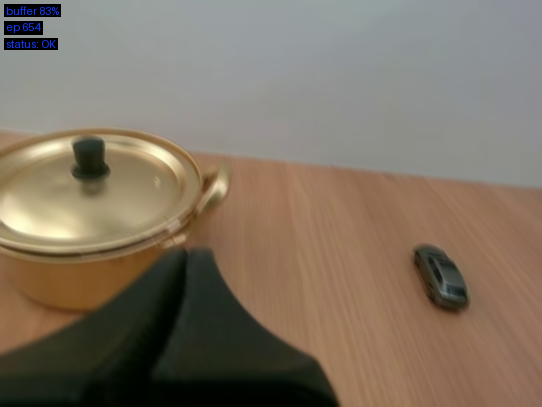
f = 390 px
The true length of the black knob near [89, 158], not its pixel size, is 0.030 m.
